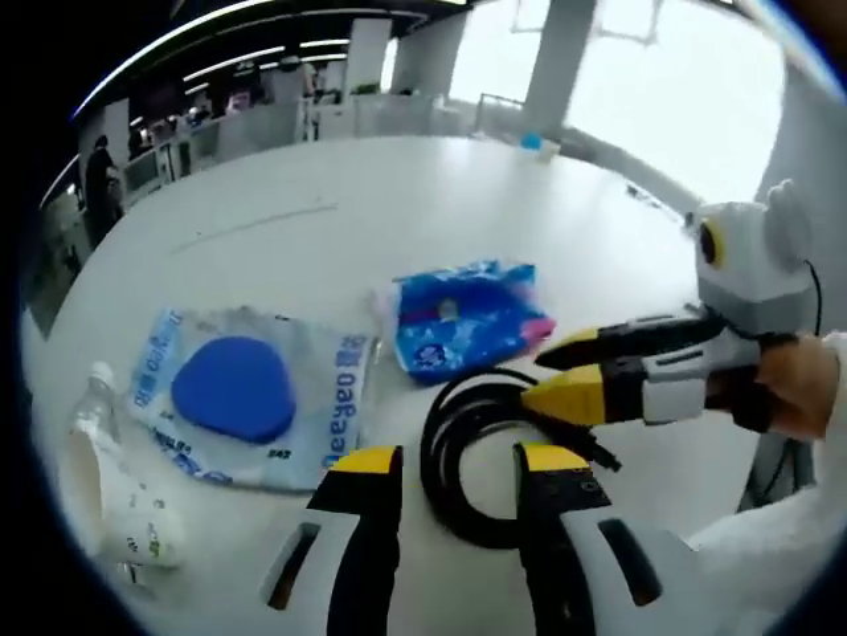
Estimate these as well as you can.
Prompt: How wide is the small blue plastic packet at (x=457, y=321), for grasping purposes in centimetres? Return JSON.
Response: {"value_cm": 8.0}

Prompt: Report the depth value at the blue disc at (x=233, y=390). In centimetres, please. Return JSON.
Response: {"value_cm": 14.1}

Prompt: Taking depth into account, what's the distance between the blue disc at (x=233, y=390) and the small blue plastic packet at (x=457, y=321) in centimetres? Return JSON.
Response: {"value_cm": 17.2}

